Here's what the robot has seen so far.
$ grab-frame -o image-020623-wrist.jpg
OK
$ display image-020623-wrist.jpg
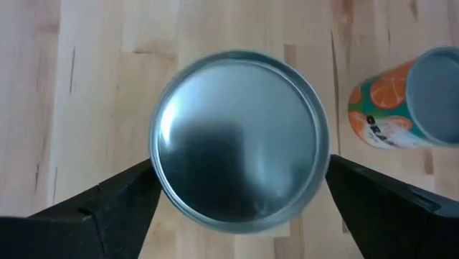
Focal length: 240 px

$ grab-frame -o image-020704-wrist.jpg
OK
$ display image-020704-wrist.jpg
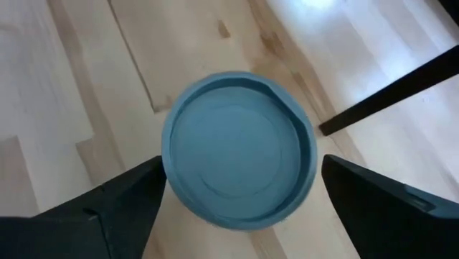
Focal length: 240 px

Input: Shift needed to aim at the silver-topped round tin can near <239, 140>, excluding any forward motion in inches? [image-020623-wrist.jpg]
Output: left 0.2 in, then up 0.7 in
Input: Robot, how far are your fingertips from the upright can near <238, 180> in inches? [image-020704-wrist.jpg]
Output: approx. 0.7 in
